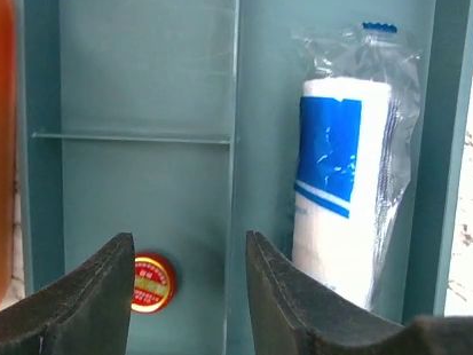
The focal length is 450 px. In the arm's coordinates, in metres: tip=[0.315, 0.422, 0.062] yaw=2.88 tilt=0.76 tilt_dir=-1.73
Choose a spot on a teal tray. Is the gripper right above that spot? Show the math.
Teal tray: at (159, 13)
Where the gripper would land: (202, 217)
Error right in the image ≈ -0.016 m
Error up in the image ≈ 0.083 m
Image right, in the arm's axes = (cos(yaw), sin(yaw)) = (cos(2.88), sin(2.88)) = (-0.966, 0.259)
Image up, in the arm's axes = (-sin(yaw), cos(yaw)) = (-0.259, -0.966)
Move = error right × image right + error up × image up = -0.016 × (-0.966, 0.259) + 0.083 × (-0.259, -0.966) = (-0.006, -0.084) m
Target = tip + move = (0.315, 0.422) + (-0.006, -0.084) = (0.309, 0.338) m
Distance to move = √((-0.006)² + (-0.084)²) = 0.084 m
Lined up (within 0.02 m)? 0.084 ≥ 0.02, so no
